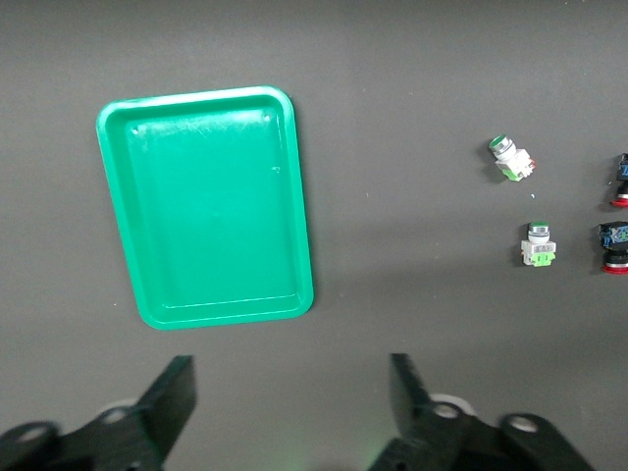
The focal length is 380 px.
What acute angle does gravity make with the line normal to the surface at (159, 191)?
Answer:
1°
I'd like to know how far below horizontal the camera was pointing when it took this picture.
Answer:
76°
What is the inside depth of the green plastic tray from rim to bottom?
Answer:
30 mm
